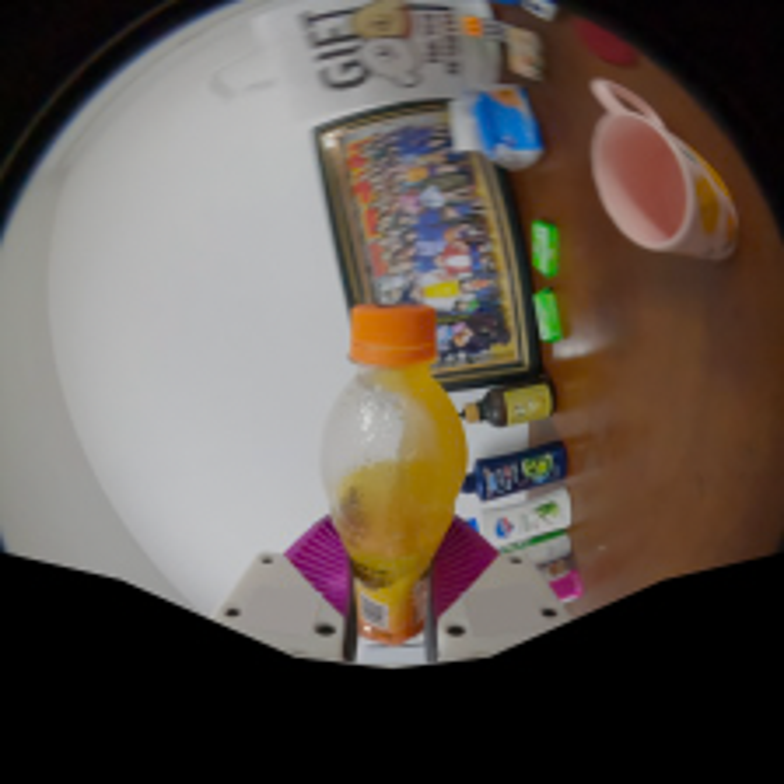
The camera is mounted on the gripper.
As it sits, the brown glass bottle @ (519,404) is 14.9 cm tall.
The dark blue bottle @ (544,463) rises 17.9 cm from the table.
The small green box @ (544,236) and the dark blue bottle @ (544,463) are 37.5 cm apart.
